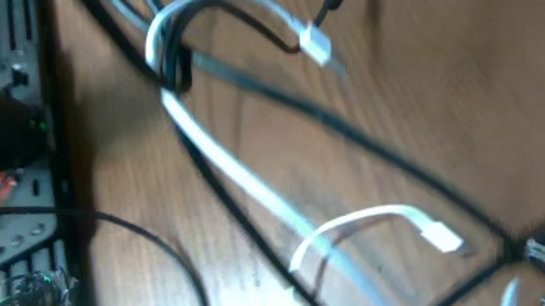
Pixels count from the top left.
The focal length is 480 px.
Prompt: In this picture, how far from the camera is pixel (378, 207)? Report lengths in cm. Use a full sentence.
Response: Pixel (378, 207) is at a depth of 28.8 cm.

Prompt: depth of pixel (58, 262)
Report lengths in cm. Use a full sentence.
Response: From where the picture was taken, pixel (58, 262) is about 34.4 cm away.

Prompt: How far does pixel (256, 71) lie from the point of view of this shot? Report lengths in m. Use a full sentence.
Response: The distance between the lens and pixel (256, 71) is 0.364 m.

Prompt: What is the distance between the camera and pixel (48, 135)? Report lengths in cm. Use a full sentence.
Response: The z-distance from the camera to pixel (48, 135) is 38.9 cm.

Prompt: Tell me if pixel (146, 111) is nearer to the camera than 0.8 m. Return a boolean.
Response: True

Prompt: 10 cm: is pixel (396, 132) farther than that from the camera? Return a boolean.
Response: True

